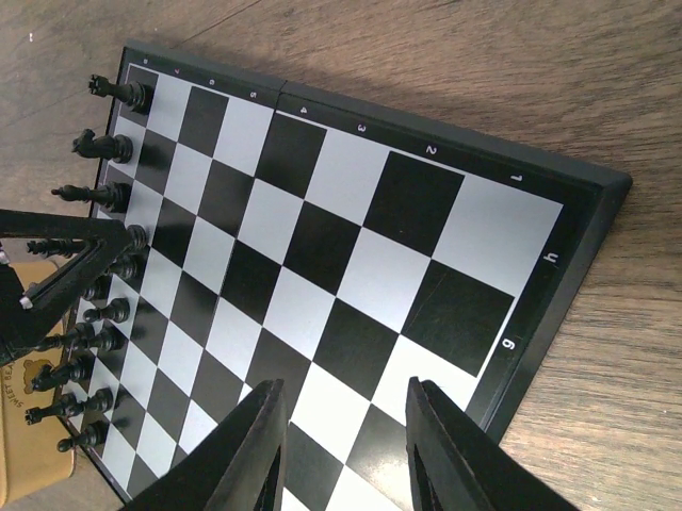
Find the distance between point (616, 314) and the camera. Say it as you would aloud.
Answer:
Fourteen centimetres
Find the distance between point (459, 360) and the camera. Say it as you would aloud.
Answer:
Fifteen centimetres
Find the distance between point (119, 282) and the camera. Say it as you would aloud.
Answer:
Twenty-six centimetres
